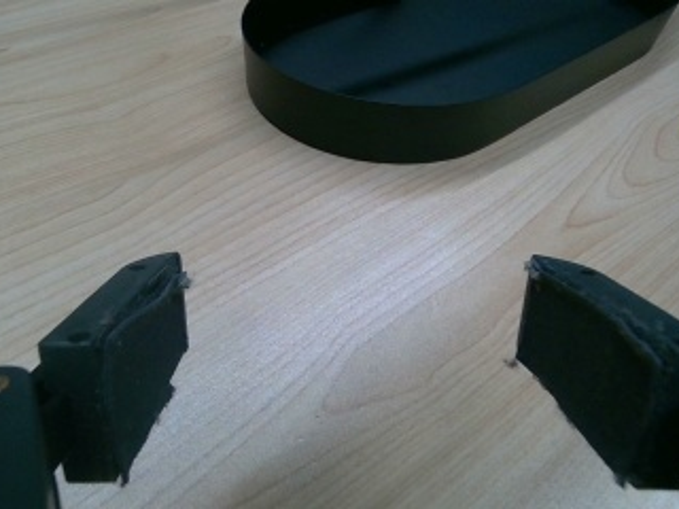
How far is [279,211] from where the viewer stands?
0.19m

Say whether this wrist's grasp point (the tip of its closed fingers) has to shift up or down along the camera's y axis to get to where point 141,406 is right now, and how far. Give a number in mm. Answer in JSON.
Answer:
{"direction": "down", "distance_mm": 18}

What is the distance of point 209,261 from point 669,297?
173 mm

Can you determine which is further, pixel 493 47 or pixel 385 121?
pixel 493 47

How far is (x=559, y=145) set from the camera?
9.23 inches

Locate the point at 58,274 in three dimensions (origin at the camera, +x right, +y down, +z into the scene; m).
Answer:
(-0.104, 0.007, 0.163)

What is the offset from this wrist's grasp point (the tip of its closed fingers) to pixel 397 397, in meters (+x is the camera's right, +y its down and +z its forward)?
(0.016, 0.037, 0.031)

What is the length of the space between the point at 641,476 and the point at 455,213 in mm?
138

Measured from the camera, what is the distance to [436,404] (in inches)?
5.70

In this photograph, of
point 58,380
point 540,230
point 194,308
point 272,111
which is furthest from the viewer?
point 272,111

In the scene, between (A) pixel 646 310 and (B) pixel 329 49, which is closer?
(A) pixel 646 310

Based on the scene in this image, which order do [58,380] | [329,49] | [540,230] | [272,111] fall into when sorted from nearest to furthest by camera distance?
1. [58,380]
2. [540,230]
3. [272,111]
4. [329,49]

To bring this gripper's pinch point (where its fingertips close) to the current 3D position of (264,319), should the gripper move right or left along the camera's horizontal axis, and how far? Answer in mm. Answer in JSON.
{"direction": "left", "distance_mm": 28}

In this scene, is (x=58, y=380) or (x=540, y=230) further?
(x=540, y=230)

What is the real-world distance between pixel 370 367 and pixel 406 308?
0.03m

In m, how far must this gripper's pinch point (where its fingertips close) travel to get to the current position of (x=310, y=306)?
0.05

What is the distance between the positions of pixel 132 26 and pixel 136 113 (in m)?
0.10

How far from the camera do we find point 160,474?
125 mm

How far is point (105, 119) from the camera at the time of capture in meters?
0.22

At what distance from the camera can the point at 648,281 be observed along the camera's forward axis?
18.3cm

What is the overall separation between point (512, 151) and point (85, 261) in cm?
19.7

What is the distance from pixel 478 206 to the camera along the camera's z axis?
0.20 m

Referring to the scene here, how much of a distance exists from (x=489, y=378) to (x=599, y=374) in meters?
0.08

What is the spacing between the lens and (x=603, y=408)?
0.08 meters

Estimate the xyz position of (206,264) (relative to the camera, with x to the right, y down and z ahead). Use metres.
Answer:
(-0.051, 0.004, 0.172)

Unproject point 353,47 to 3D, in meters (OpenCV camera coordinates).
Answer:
(0.008, -0.125, 0.279)

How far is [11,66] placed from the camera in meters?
0.25
